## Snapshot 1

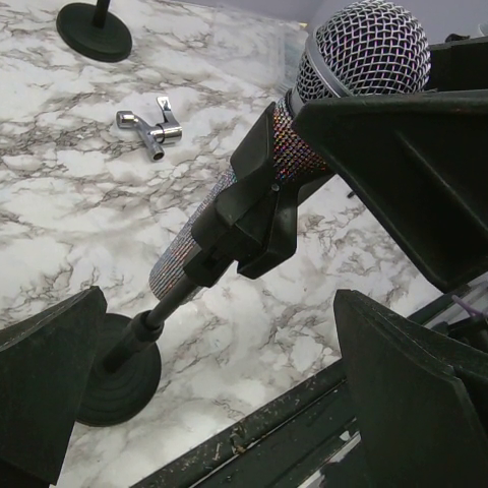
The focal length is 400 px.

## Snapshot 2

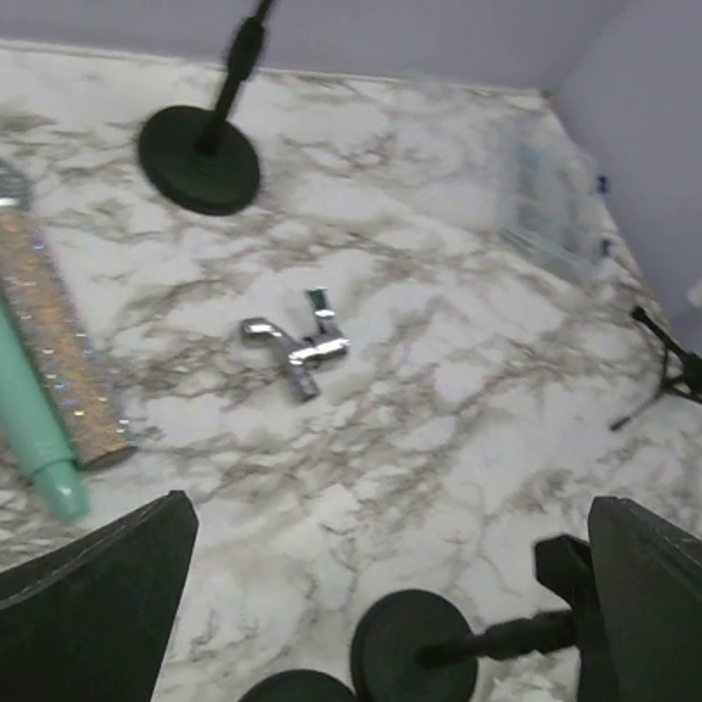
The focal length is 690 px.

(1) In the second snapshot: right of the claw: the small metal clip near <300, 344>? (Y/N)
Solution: N
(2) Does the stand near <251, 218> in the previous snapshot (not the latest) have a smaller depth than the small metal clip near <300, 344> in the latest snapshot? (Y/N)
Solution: Y
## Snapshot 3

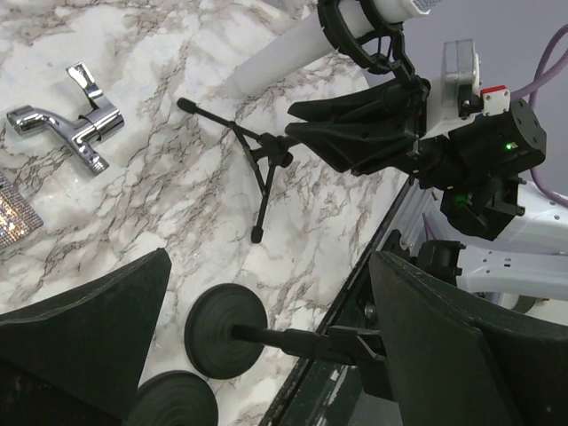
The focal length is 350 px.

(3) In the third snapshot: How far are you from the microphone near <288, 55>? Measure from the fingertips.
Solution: Approx. 8.4 inches
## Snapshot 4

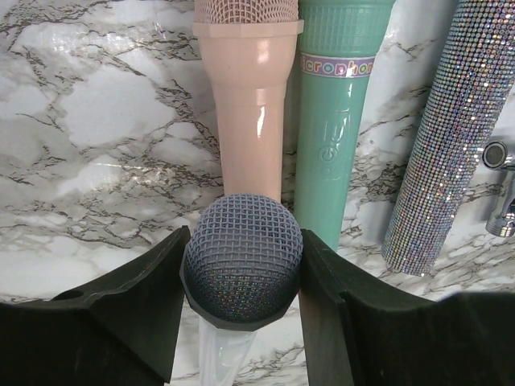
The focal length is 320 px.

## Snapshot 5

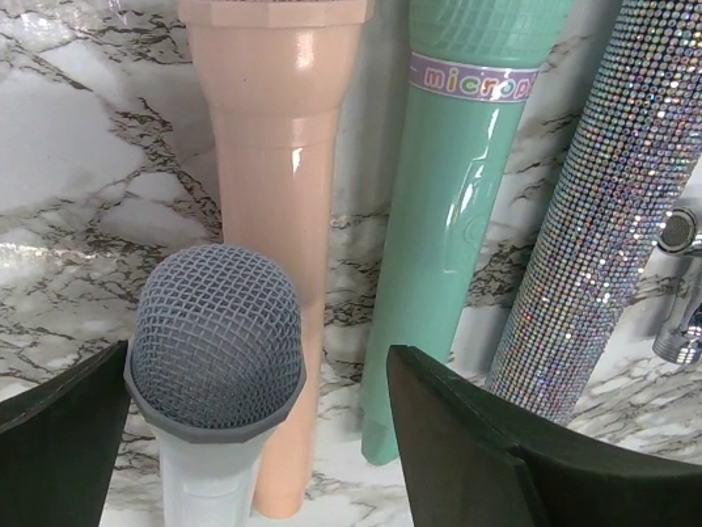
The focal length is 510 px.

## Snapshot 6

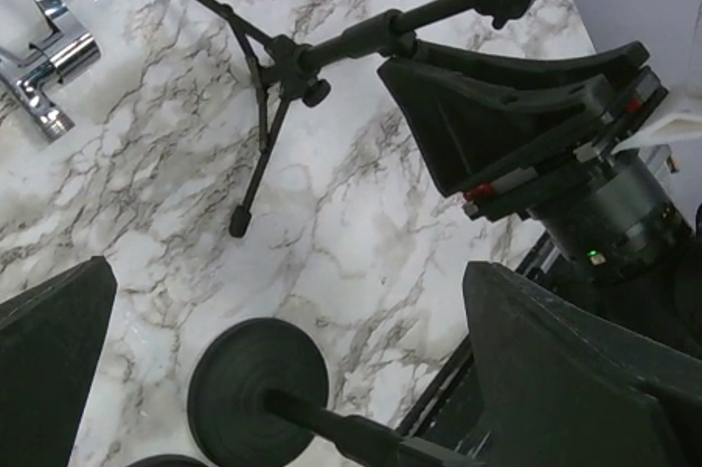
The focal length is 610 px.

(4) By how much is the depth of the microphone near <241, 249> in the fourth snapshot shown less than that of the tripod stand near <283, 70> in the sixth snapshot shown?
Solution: 11.4 inches
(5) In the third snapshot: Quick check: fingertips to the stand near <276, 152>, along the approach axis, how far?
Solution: Approx. 9.8 inches
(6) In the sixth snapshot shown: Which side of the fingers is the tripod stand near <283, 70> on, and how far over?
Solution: Left 0.6 inches
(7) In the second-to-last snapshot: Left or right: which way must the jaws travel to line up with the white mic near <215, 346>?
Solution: Left
